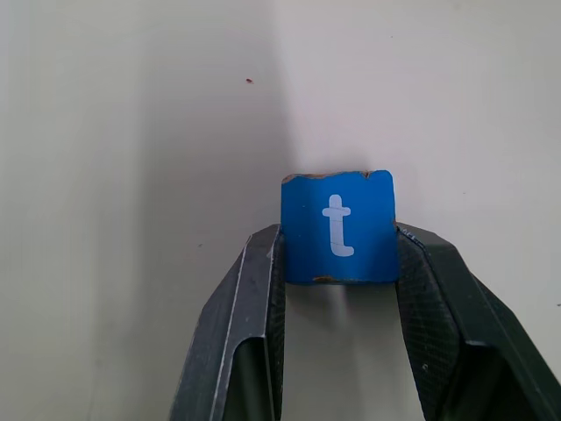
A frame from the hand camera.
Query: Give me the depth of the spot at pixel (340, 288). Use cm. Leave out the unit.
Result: 9.8
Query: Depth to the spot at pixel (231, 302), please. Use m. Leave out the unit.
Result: 0.068
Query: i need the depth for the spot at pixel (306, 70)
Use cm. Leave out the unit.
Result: 12.4
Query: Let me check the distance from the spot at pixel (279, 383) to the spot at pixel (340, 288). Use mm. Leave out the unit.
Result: 34
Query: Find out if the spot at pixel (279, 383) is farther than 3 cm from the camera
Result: yep
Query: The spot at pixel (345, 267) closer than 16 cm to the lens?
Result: yep
